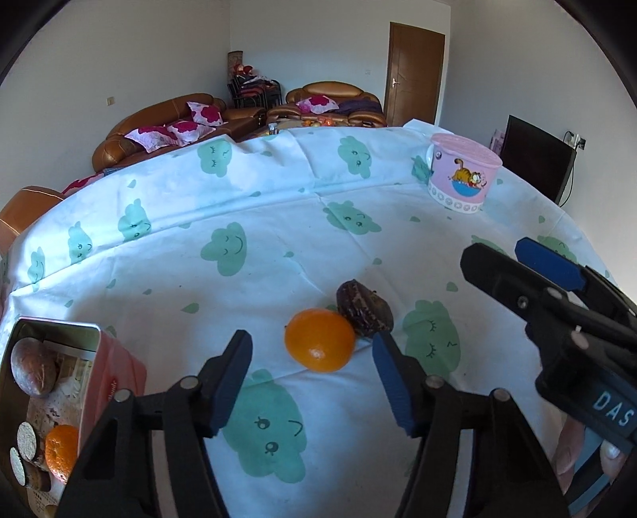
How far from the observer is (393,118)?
3.19 m

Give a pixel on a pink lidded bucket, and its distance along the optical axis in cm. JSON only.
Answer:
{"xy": [462, 175], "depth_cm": 23.6}

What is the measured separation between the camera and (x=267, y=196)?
0.866 feet

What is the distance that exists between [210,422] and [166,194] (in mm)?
258

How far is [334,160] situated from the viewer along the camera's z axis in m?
0.28

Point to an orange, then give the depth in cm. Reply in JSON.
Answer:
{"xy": [319, 340], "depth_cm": 12.1}

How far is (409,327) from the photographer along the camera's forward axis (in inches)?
6.11

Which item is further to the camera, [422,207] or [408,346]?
[422,207]

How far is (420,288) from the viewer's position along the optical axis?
18.0 cm

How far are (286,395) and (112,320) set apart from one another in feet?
0.52

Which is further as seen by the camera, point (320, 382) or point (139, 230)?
point (139, 230)

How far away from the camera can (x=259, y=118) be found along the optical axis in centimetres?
265.5

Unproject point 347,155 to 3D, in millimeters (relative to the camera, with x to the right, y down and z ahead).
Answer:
(46, -151, 286)

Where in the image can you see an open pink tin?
(60, 325)

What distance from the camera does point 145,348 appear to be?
137mm

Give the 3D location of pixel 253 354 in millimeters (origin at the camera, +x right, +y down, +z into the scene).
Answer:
(-36, 51, 142)

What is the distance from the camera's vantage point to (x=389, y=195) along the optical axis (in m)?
0.28

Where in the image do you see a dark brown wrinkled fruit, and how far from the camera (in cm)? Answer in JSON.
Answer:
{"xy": [364, 314], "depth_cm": 13.2}

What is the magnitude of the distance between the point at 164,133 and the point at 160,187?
204.1 centimetres

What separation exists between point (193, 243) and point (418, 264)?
211 millimetres

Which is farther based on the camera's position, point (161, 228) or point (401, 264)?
point (161, 228)
